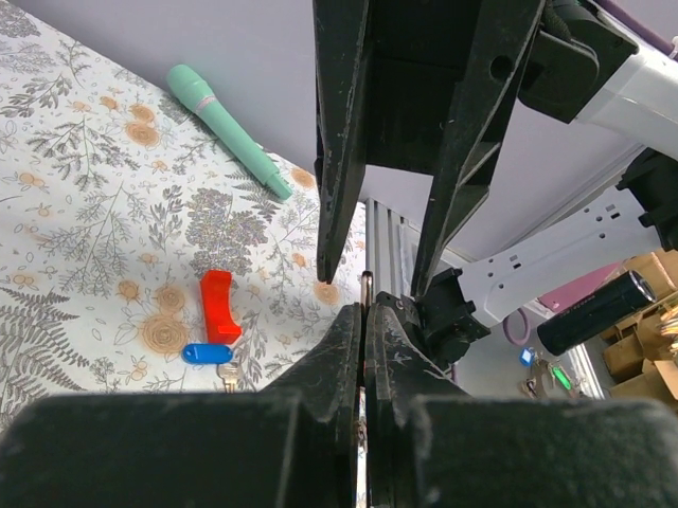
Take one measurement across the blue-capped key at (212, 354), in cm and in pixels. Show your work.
Actual size: about 4.7 cm
Endpoints: (181, 354), (232, 354)
Size in the image = 232 - 181 = 51 px
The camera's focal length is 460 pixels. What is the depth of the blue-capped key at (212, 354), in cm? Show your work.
Distance = focal length * actual size / size in the image = 460 * 4.7 / 51 = 42.4 cm
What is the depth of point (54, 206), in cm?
43.6
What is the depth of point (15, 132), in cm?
45.6
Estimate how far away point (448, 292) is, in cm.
52.1
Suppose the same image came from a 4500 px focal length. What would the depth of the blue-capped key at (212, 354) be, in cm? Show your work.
Distance = focal length * actual size / size in the image = 4500 * 4.7 / 51 = 414.7 cm
